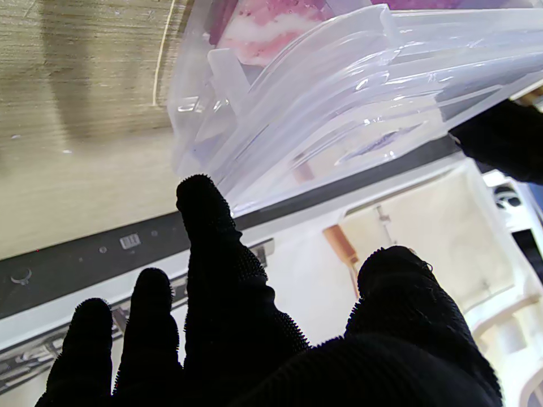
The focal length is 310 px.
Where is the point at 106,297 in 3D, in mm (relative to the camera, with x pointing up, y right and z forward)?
(-125, -220, 385)

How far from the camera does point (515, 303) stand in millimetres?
867

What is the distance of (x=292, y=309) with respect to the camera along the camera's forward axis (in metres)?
0.543

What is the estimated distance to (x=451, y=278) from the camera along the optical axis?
0.794m

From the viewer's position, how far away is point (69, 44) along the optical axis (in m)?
0.116

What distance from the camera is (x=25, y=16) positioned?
9.8 centimetres

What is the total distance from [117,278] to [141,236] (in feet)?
0.230

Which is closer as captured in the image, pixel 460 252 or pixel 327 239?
pixel 327 239

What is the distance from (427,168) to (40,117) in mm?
866

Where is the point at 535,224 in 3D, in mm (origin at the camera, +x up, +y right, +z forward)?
(-79, 969, 1287)

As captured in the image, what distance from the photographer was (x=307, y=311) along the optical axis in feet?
1.840

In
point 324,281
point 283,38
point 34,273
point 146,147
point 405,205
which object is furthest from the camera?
point 405,205

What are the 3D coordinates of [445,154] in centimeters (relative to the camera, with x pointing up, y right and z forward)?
(13.3, 46.0, 90.4)

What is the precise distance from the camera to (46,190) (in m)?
0.223

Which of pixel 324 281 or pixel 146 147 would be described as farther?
pixel 324 281

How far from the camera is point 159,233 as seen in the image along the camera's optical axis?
0.461 metres

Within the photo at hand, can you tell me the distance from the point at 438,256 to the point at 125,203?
0.732 metres

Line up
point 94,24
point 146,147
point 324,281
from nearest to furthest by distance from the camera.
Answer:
point 94,24 < point 146,147 < point 324,281

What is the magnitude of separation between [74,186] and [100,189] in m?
0.031

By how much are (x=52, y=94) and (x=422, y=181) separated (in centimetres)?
84.3

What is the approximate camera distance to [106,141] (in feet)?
0.644

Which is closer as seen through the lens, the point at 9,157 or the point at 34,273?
the point at 9,157
